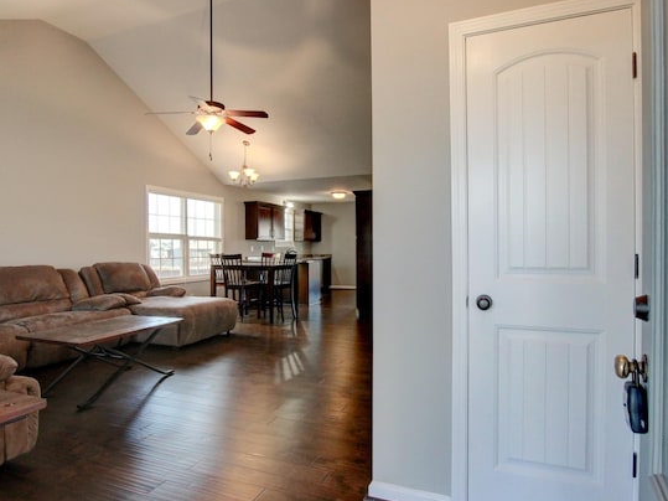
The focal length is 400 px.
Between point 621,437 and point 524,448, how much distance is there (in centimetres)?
34

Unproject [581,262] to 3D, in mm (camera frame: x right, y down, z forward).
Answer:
(943, 45, 1536)

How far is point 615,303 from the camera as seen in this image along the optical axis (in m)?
1.49

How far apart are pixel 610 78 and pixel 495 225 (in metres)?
0.66

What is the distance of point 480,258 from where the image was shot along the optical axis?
1662 millimetres

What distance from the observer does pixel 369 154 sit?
626 cm

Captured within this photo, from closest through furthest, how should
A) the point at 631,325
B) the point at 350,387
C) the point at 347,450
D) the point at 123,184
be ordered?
the point at 631,325 < the point at 347,450 < the point at 350,387 < the point at 123,184

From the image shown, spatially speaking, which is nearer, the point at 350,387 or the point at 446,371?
the point at 446,371

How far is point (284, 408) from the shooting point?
282 cm

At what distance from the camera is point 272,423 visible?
8.49 ft

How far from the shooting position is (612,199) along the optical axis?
1.49 m

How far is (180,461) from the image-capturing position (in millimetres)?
2122

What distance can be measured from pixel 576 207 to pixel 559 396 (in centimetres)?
73

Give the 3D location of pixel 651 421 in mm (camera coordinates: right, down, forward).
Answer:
(549, 295, 698)

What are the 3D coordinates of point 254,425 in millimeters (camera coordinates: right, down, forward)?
(-502, 1110, 2556)

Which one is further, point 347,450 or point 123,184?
point 123,184

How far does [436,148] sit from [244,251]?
696 cm

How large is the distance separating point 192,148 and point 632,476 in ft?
22.2

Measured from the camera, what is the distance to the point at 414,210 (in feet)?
5.80

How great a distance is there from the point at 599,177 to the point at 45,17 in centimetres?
554

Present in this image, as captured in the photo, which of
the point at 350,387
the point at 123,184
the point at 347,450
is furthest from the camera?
the point at 123,184

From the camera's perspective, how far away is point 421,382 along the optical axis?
1755mm
